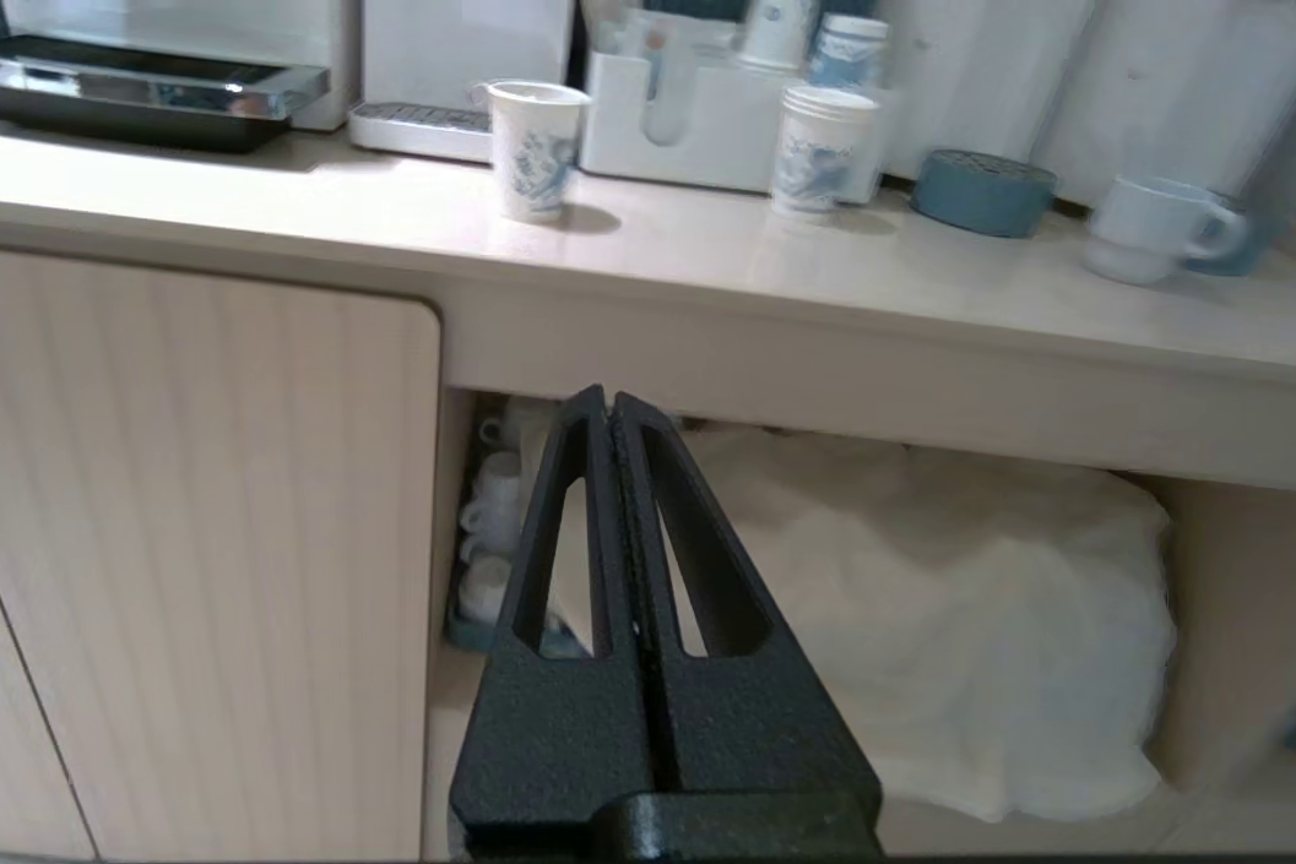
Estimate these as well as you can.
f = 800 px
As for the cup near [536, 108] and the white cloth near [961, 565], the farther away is the white cloth.
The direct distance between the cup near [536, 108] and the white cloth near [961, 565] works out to 61.3 cm.
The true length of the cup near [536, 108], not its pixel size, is 10.9 cm.
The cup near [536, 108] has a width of 6.2 cm.
